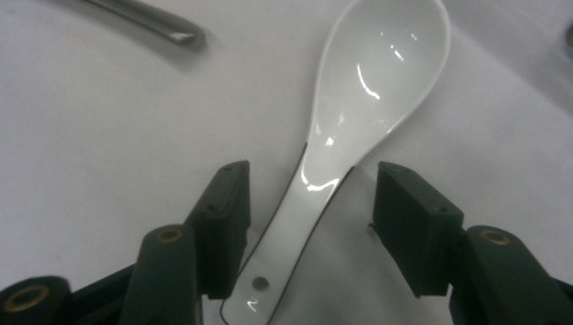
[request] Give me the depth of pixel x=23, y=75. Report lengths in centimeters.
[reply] Somewhere near 12.8 cm.
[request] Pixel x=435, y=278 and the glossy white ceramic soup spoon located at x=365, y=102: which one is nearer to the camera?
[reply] Pixel x=435, y=278.
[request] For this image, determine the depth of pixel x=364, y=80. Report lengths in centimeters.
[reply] Depth: 11.2 cm.
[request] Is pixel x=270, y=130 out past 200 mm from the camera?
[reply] no
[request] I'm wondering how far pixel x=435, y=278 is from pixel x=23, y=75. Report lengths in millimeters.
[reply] 174 mm or so.
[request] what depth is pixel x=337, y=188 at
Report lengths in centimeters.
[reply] 10.4 cm from the camera.
